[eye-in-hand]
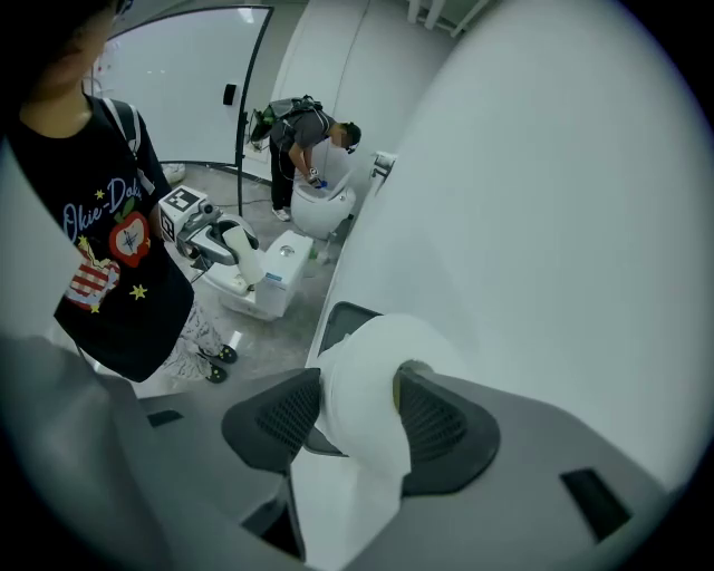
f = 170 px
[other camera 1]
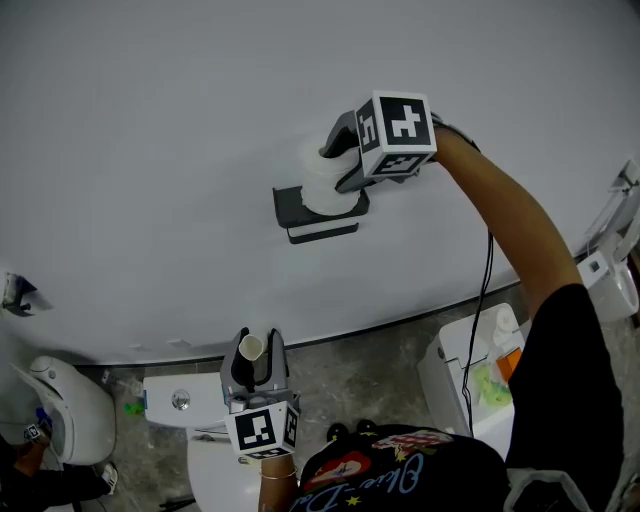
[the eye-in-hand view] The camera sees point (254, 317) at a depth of 44.5 inches.
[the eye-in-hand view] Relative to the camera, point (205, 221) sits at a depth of 9.0 inches.
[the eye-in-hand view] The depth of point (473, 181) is 7.7 inches.
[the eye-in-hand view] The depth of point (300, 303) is 51.6 inches.
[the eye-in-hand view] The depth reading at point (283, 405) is 2.4 inches.
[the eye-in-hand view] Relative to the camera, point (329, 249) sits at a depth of 65.1 inches.
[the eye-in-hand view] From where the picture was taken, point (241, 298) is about 33.7 inches away.
